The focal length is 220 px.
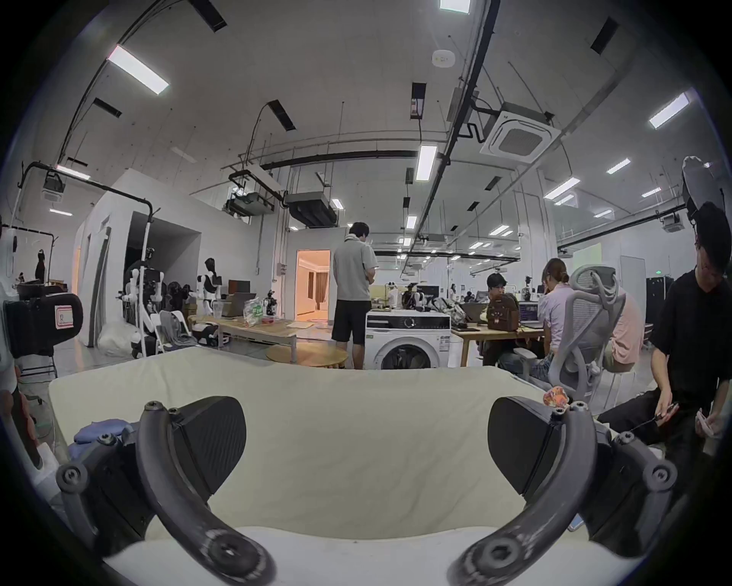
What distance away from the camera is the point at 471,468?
0.35 meters

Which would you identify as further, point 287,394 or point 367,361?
point 367,361

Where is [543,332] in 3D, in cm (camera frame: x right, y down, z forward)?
(119.5, 26.0, 112.3)

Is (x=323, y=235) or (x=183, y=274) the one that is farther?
(x=323, y=235)

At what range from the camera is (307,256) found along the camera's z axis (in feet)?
21.93

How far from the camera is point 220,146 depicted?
4.49 m

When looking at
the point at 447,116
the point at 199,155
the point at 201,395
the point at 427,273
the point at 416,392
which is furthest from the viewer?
the point at 427,273

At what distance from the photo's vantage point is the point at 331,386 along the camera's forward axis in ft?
2.90

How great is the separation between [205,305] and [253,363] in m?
3.00

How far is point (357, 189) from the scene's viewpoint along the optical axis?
7403 mm

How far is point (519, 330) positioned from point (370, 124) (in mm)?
5510

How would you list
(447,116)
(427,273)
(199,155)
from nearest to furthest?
1. (447,116)
2. (199,155)
3. (427,273)

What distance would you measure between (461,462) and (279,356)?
5.242ft

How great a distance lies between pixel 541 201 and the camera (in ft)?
15.94

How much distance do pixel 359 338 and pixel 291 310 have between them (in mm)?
4881

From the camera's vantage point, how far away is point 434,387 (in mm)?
871

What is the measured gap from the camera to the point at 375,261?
2119 millimetres

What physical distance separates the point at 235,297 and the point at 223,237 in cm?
433.4

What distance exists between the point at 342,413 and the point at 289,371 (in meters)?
0.49

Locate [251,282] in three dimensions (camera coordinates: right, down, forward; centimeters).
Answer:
(-333.3, -30.5, 575.5)

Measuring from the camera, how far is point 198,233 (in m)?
3.93

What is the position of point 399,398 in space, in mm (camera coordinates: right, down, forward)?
(130, 406, 773)
